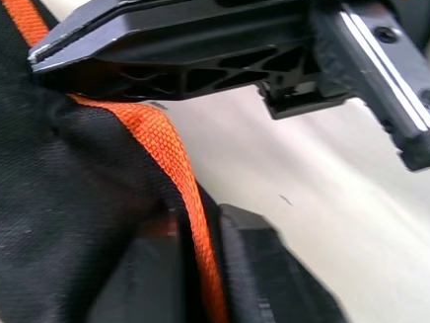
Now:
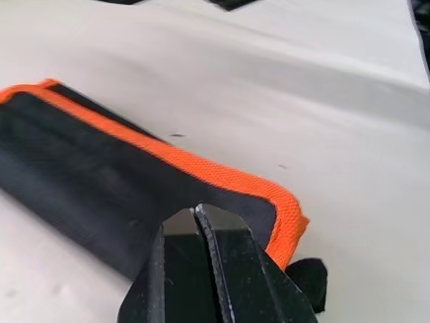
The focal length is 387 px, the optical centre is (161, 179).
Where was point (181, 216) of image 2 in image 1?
on the gripper
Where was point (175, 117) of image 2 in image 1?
hidden
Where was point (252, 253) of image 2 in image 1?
on the gripper
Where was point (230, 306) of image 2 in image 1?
on the gripper
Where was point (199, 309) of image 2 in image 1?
on the gripper
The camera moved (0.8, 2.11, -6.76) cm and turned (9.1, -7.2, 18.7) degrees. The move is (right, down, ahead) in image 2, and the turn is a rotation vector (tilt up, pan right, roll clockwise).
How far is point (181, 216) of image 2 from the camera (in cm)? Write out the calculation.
In image 1: it moves with the camera, so can't triangulate
Depth ~ 8.7 cm
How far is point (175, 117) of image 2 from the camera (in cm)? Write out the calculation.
In image 1: hidden, so can't triangulate
Depth ~ 22.4 cm
